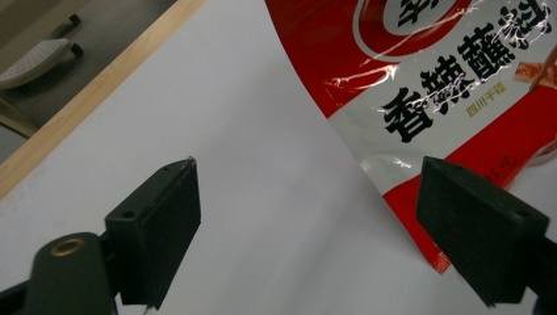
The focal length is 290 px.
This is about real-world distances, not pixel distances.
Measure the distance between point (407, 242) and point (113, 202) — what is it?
0.255 meters

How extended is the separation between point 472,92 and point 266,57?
209 millimetres

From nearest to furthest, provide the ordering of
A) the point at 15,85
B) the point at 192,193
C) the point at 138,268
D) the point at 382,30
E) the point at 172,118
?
1. the point at 138,268
2. the point at 192,193
3. the point at 382,30
4. the point at 172,118
5. the point at 15,85

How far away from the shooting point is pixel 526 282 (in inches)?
2.60

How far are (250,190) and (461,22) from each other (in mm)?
181

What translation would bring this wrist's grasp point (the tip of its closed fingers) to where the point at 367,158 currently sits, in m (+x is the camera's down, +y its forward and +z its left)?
(-0.007, 0.048, -0.040)

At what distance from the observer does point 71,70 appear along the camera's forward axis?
1.503 metres

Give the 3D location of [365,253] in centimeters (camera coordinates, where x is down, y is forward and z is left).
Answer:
(6.6, 19.5, -6.0)

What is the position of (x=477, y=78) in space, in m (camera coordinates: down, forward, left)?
(-0.044, 0.156, -0.110)

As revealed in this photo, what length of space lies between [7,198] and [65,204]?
0.267ft

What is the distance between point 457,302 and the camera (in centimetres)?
17.0

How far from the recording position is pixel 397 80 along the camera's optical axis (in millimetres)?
155

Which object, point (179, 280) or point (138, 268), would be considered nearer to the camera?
point (138, 268)

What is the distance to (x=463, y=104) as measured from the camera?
0.158m

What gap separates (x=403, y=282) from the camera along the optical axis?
0.182 m

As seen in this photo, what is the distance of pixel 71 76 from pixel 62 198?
5.049ft

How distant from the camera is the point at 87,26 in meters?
1.680

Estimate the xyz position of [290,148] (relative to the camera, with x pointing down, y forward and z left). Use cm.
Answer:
(-0.8, 24.8, -1.0)

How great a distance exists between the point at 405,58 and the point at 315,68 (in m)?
0.050

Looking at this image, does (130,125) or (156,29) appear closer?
(130,125)

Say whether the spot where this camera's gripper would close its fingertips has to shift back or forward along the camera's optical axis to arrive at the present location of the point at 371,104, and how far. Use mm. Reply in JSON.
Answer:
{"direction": "forward", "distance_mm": 42}

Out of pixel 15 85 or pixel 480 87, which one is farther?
pixel 15 85

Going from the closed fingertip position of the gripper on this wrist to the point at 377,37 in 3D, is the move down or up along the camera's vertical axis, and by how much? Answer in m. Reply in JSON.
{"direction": "up", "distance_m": 0.071}

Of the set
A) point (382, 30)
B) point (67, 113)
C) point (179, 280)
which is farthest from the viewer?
point (67, 113)

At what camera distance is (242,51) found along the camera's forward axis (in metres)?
0.324

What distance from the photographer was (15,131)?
1116 millimetres

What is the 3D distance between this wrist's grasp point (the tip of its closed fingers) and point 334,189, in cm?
11.4
